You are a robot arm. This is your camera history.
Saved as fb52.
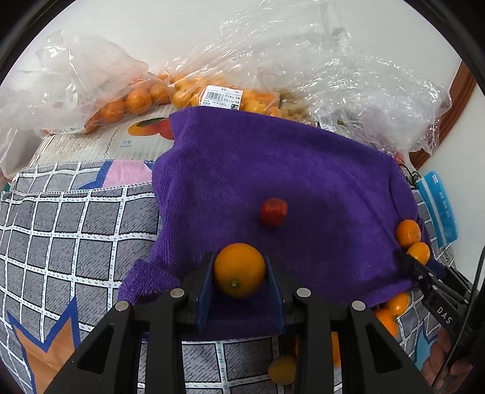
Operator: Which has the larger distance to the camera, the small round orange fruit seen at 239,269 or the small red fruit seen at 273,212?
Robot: small red fruit
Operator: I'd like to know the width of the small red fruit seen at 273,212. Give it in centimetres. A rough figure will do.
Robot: 2
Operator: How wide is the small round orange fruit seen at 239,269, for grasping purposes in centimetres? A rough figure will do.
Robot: 3
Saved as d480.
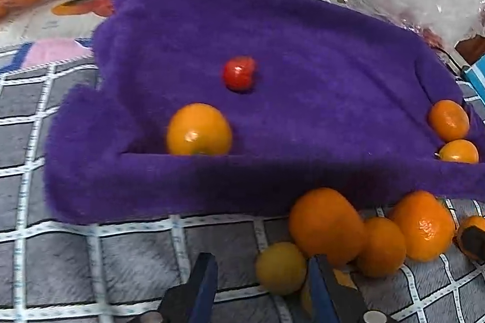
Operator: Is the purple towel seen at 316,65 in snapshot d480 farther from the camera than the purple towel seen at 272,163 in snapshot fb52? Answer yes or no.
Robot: yes
